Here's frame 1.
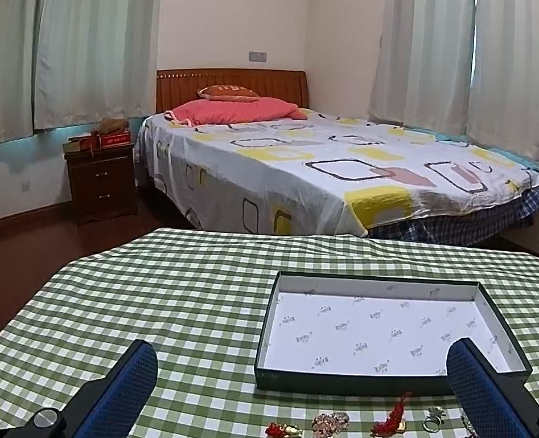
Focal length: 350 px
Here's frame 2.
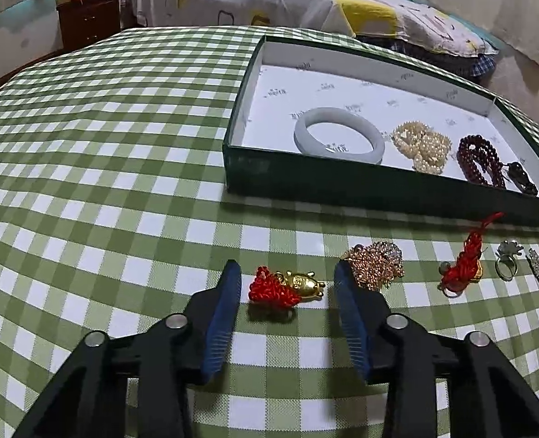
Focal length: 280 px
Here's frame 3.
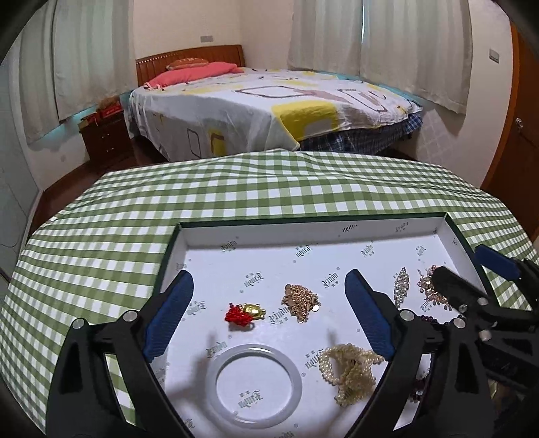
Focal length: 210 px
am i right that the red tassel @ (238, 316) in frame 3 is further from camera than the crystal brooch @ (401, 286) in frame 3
No.
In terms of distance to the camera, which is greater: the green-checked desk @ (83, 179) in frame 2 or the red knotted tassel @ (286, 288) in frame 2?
The green-checked desk sits farther back.
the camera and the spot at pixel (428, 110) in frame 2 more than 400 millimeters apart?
No.
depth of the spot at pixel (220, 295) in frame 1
Looks like 526 millimeters.
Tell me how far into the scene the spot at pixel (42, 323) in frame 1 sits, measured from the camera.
438 millimeters from the camera.
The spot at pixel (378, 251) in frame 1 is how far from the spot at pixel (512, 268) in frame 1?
Close to 313 millimeters.
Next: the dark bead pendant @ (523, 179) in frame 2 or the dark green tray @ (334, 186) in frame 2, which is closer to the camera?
The dark green tray.
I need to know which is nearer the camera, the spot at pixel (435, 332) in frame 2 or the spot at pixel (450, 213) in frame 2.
It's the spot at pixel (435, 332) in frame 2.
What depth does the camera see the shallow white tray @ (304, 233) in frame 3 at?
Close to 205 millimeters.
